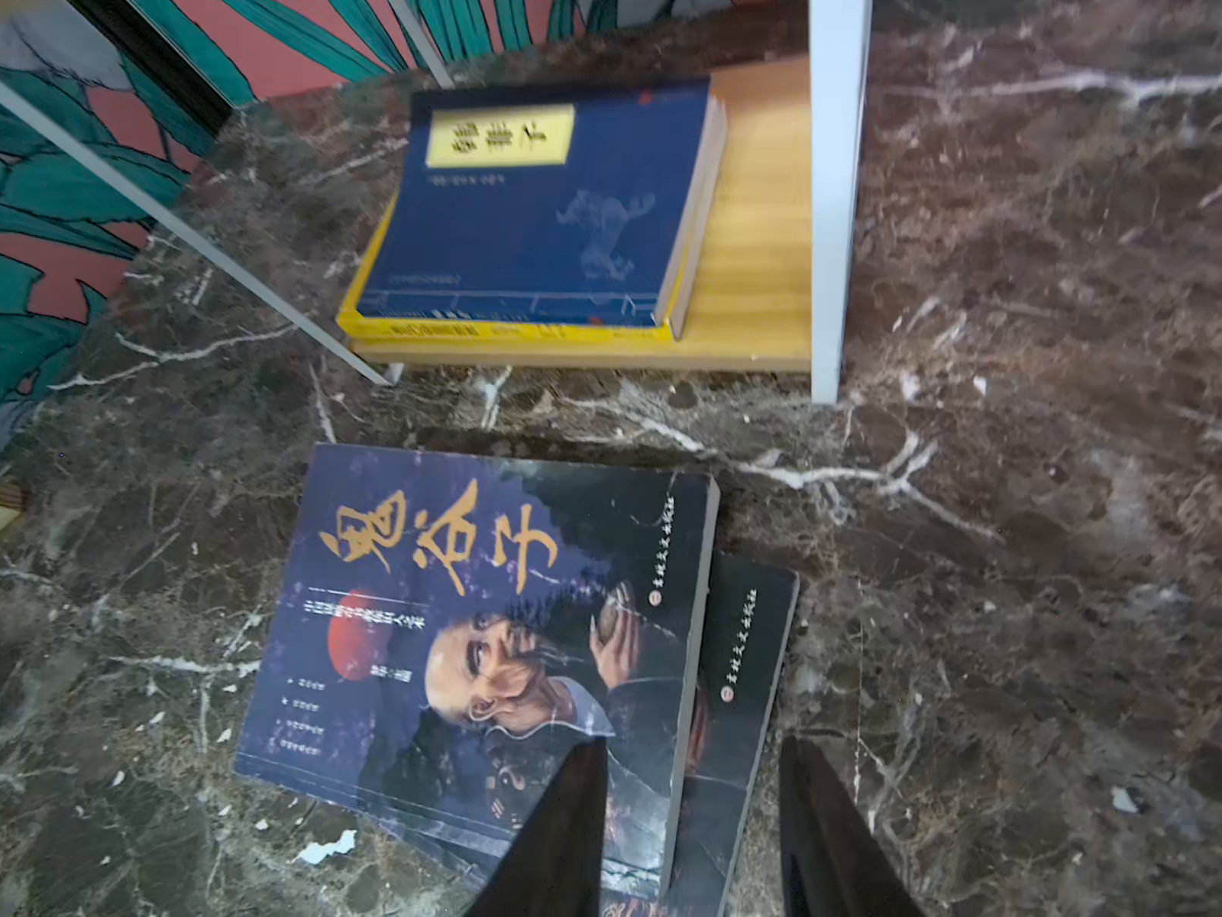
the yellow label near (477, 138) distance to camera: 29 cm
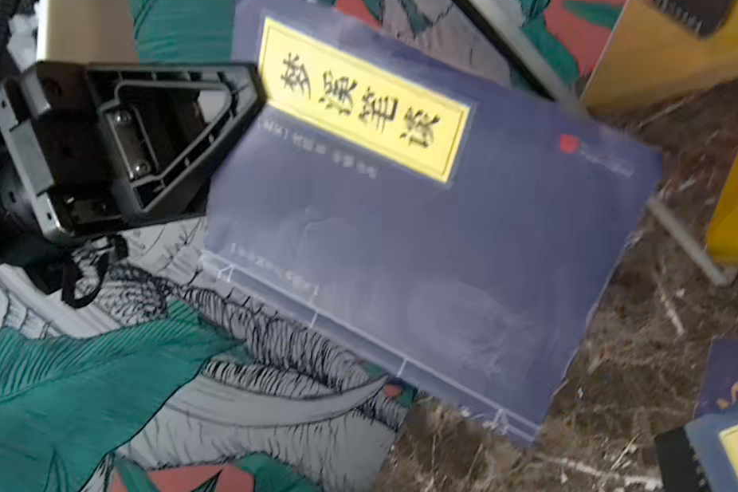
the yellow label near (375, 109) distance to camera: 21 cm
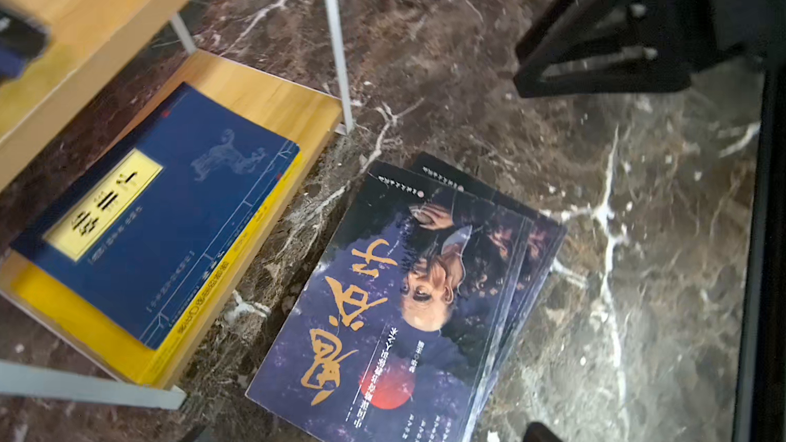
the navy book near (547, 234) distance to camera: 29 cm
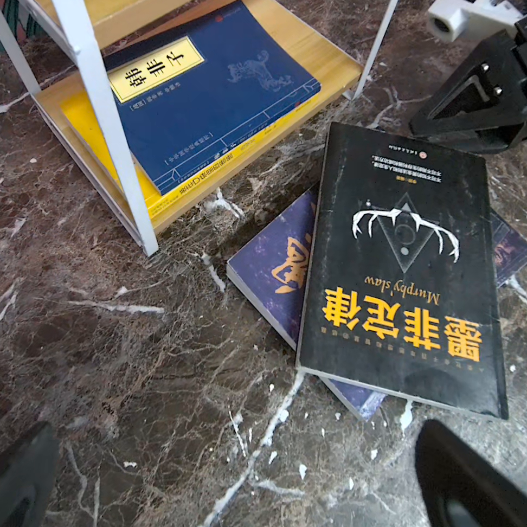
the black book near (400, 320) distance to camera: 27 cm
